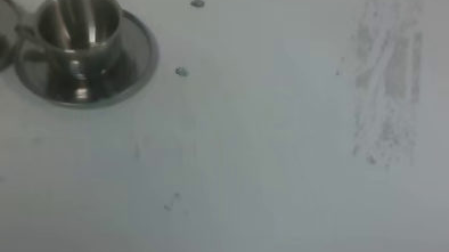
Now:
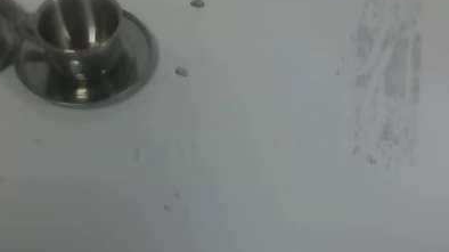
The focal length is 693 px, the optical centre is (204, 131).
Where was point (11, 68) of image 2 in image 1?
[11, 68]
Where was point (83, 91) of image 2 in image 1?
[83, 91]
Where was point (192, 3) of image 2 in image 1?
[192, 3]
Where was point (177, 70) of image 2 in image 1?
[177, 70]
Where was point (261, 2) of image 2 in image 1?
[261, 2]
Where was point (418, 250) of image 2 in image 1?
[418, 250]
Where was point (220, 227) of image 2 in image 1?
[220, 227]
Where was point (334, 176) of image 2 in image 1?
[334, 176]
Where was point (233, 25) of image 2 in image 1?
[232, 25]
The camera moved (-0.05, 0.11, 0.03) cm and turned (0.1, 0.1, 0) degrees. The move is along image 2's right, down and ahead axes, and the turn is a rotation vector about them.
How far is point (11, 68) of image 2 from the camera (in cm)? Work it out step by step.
Same point in image 1: (11, 68)
Lens distortion: small
Corrected for the turn = (11, 68) rotated by (-0.1, -0.1, 0) degrees = (10, 69)
Shift in x = 10 − 11 = -1 px, too small to triangulate
Depth by eye ≈ 47.6 cm
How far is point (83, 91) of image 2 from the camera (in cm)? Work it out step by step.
Same point in image 1: (83, 91)
Lens distortion: small
Corrected for the turn = (83, 91) rotated by (-0.1, -0.1, 0) degrees = (82, 92)
Shift in x = 82 − 83 = -1 px, too small to triangulate
Depth by eye ≈ 45.4 cm
